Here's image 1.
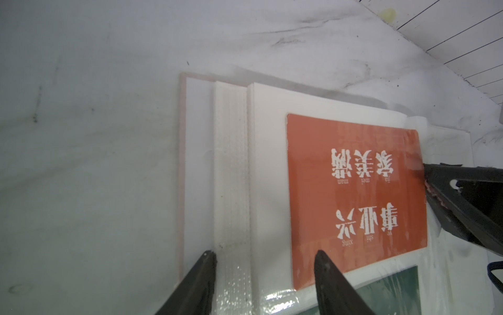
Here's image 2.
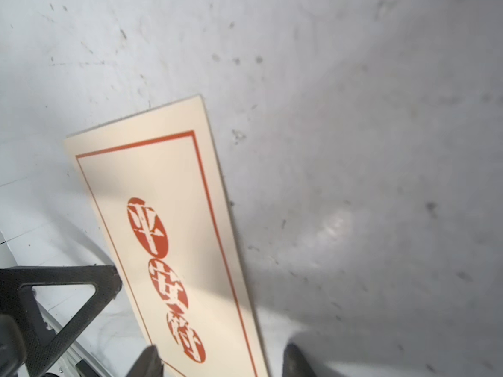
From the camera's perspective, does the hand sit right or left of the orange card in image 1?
left
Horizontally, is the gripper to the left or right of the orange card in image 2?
right
